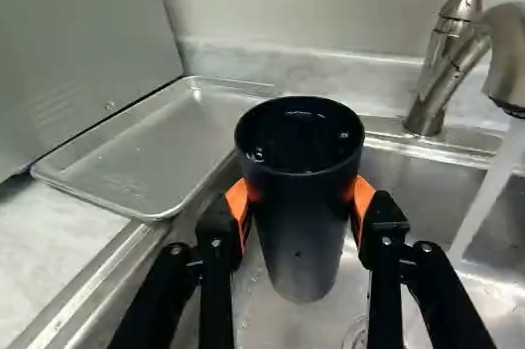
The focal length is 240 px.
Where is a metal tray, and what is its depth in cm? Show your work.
Position in the image: (138, 165)
Edges: (84, 198), (276, 92)
Size in pixels = √((276 - 84)² + (198 - 92)²) = 219 px
Physical size ≈ 33.5 cm
Depth = focal length · physical size / size in pixels = 240 · 33.5 / 219 = 36.7 cm
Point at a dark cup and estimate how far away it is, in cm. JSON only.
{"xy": [300, 143], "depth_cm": 17.7}
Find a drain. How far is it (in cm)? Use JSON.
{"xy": [354, 341], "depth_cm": 35.2}
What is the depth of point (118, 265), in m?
0.227
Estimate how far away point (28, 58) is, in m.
0.275
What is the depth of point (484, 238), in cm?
38.3
